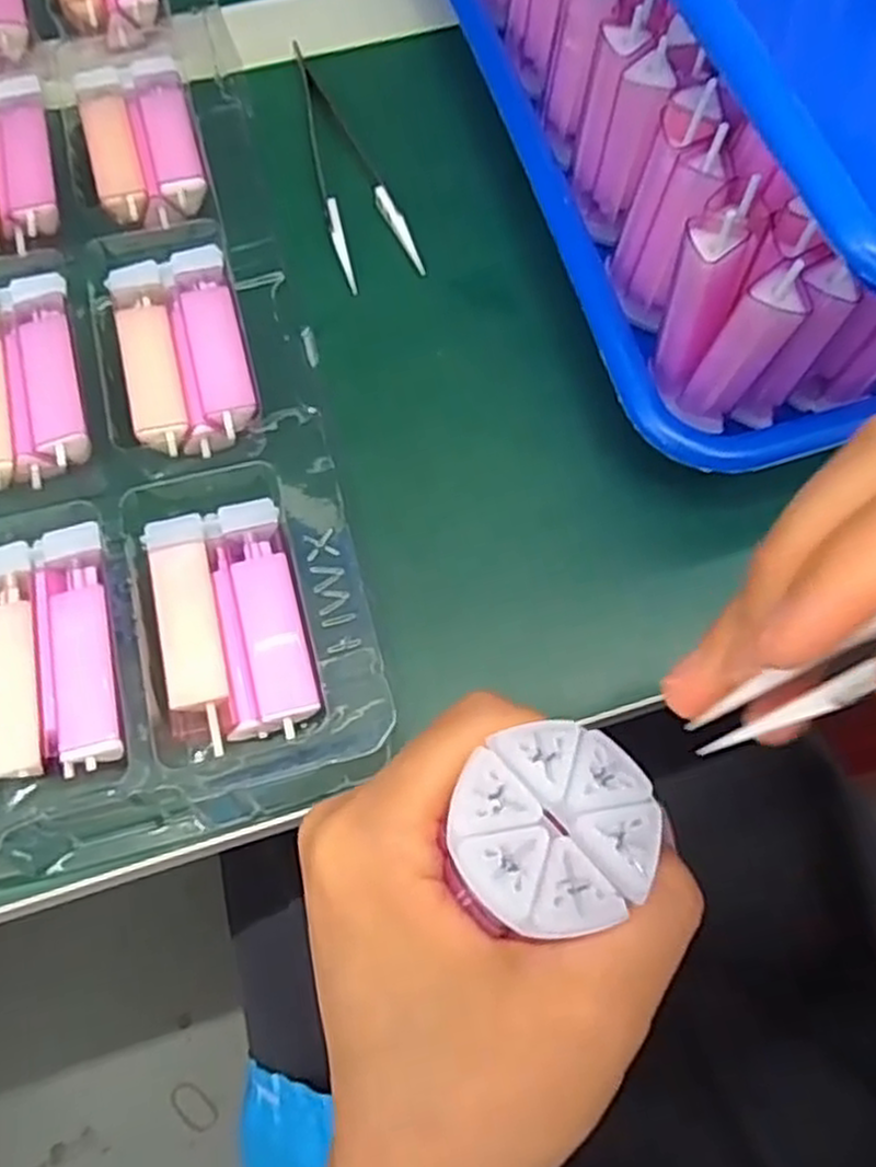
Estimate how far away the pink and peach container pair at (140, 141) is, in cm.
30.6
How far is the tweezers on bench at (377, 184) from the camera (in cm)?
31.4
